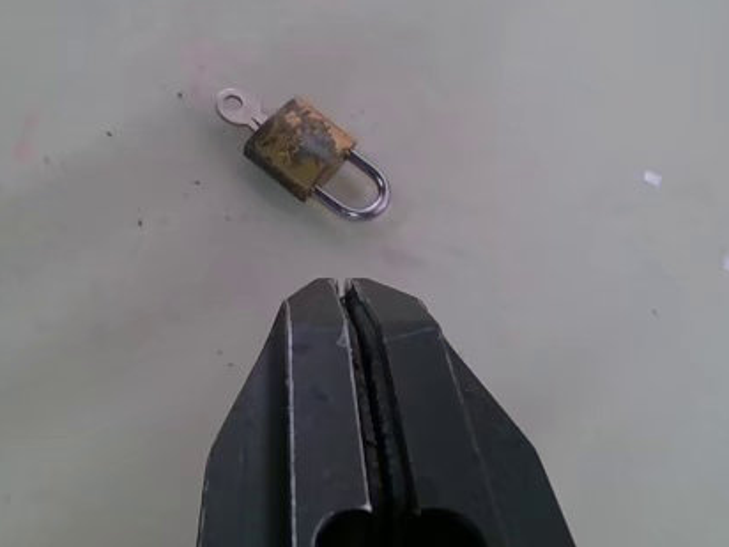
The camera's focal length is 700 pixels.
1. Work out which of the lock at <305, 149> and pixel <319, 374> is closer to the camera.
pixel <319, 374>
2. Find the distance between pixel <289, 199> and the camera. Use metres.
about 0.197 m
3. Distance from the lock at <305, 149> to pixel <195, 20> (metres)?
about 0.057 m
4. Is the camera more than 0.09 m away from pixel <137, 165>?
yes
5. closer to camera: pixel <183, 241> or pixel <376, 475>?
pixel <376, 475>
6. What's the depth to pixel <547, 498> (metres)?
about 0.064 m
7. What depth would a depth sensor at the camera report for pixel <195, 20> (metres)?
about 0.208 m
